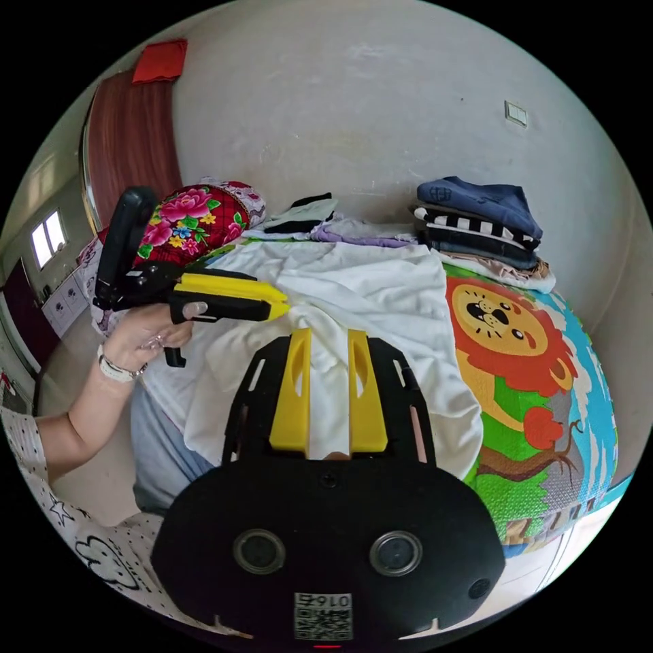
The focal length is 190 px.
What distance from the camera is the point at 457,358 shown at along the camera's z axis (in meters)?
0.269

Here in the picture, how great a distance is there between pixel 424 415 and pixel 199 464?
0.594 meters

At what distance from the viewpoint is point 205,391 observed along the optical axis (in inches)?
9.79

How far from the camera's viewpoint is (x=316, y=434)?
20.0cm

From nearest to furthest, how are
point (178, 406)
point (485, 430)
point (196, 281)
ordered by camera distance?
point (196, 281) → point (485, 430) → point (178, 406)

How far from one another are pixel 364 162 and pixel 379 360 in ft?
3.317

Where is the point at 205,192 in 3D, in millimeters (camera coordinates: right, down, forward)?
(-648, -731, 717)

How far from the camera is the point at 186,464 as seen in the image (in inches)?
13.31

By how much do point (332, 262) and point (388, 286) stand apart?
0.210 meters

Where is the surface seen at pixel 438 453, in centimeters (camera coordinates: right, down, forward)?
(12.5, 13.7, 16.9)

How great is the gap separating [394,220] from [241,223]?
77.5 cm

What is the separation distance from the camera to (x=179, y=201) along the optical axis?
662mm

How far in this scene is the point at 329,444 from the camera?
0.190m

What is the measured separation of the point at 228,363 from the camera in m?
0.258

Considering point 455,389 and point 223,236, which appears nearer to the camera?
point 455,389

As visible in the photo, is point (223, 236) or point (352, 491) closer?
point (352, 491)

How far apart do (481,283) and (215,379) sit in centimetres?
69.6

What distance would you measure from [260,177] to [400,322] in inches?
46.53

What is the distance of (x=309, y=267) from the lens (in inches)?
18.48

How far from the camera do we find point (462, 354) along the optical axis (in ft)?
0.899

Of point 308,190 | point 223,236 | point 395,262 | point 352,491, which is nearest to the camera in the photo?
point 352,491

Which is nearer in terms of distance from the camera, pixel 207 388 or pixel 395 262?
pixel 207 388

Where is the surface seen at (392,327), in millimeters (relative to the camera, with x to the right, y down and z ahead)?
(106, -8, 304)
